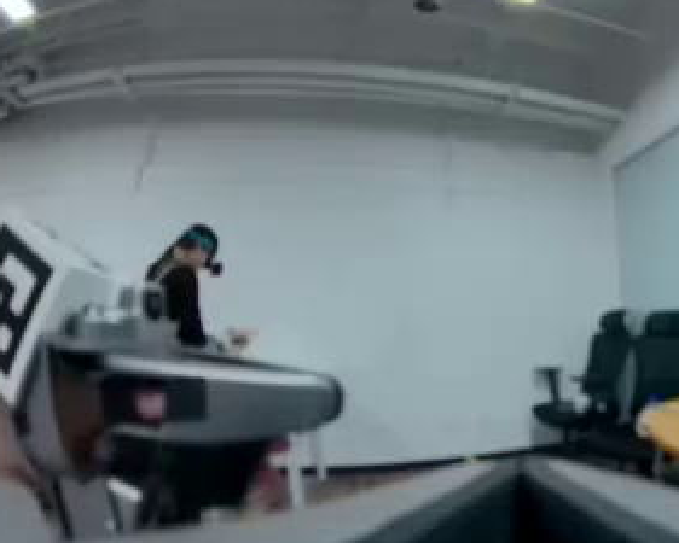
Give the 3D distance separating the spot at pixel (479, 285) and the spot at pixel (320, 358). Tell me briefly. Answer: About 1.24 m apart.
The spot at pixel (259, 133) and the spot at pixel (402, 418): which of them is farther from the lens? Tell me briefly. Answer: Probably the spot at pixel (259, 133).
How far away does the spot at pixel (320, 358) sit from the point where this was shot? Answer in a sentence. Answer: The depth is 2.62 m.
I'd like the distance from the camera to the spot at pixel (569, 18). Tell me briefly. Answer: About 2.10 m.
Checking: how far is the spot at pixel (479, 285) from my camera right now? Tell me briefly. Answer: Somewhere near 2.50 m.
The spot at pixel (204, 276) — depth? Answer in a sentence. Answer: It's about 2.85 m away.
What's the depth to the spot at pixel (426, 220)? Tell me briefly. Answer: About 2.64 m from the camera.
